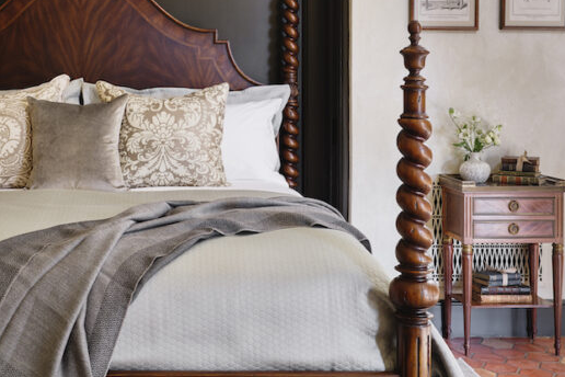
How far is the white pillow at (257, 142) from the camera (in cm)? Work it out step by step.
Edges: (253, 100), (252, 184)
Physical size: about 37.8 cm
Size in pixels = sqrt((253 - 252)^2 + (184 - 100)^2) = 84 px
Focal length: about 810 px
Depth = focal length * physical size / size in pixels = 810 * 37.8 / 84 = 364.5 cm
